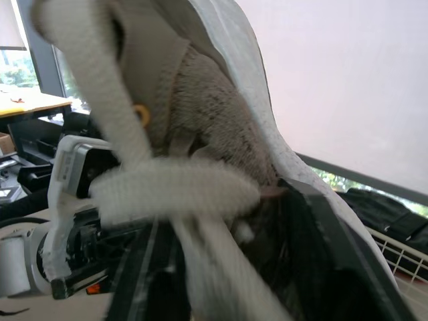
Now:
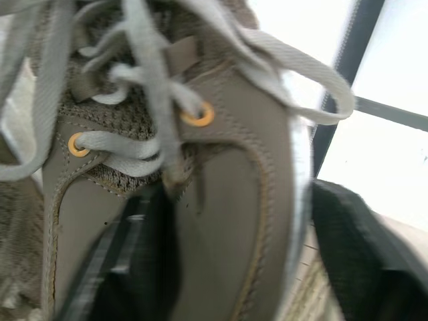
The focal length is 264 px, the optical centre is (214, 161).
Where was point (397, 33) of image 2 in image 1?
out of view
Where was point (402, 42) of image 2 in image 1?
out of view
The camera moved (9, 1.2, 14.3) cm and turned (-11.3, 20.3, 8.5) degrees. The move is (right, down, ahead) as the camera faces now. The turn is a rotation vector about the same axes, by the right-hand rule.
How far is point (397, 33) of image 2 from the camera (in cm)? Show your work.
In image 1: out of view, so can't triangulate
Depth ≈ 45.2 cm
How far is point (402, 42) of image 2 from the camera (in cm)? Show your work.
In image 1: out of view, so can't triangulate
Depth ≈ 45.4 cm
